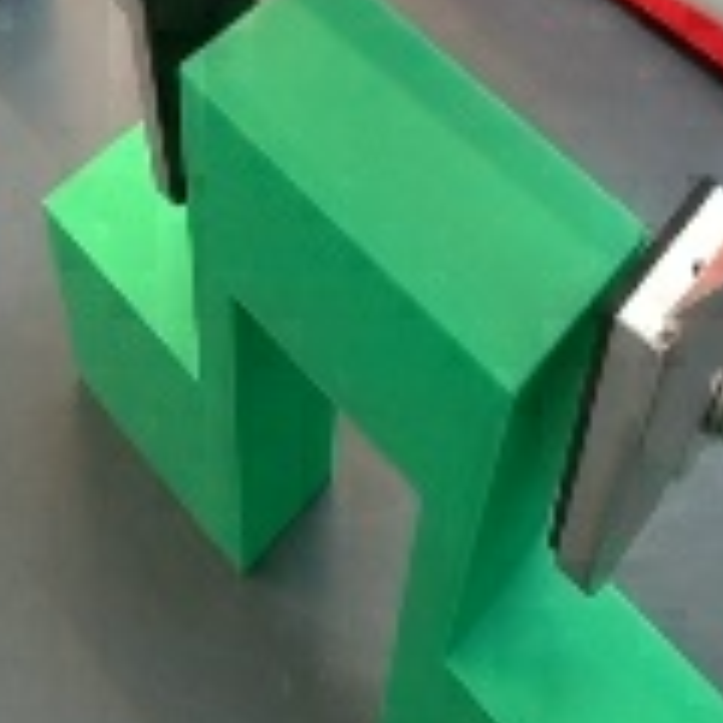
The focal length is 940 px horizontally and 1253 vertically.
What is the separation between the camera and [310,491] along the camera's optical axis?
0.218 meters

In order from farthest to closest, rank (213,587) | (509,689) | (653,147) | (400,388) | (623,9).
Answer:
(623,9), (653,147), (213,587), (509,689), (400,388)

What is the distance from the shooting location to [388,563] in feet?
0.708

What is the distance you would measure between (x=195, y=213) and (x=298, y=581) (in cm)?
8.2

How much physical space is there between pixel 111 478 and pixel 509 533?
11.1 cm

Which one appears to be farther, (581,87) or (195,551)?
(581,87)

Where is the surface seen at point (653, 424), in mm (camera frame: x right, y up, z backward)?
(35, -6, -113)

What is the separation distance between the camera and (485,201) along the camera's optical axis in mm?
129

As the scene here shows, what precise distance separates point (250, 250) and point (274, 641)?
0.084m

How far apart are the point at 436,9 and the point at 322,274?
197 millimetres

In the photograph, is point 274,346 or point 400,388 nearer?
point 400,388

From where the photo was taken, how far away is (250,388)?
0.175 m

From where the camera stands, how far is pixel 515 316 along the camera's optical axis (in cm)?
12.0

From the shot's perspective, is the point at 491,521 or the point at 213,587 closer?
the point at 491,521

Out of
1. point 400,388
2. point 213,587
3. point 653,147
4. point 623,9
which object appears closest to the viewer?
point 400,388

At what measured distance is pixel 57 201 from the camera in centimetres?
20.0

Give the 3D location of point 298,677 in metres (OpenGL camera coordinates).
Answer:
(-0.014, -0.052, -0.200)

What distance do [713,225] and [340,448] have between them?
0.130 m

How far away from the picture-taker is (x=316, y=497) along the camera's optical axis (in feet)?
0.730

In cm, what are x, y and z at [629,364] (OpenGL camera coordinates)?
(3.1, 0.0, -11.1)

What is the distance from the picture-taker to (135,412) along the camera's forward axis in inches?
8.43

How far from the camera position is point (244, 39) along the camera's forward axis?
0.142m

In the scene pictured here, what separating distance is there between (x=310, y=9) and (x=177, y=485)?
0.326 ft
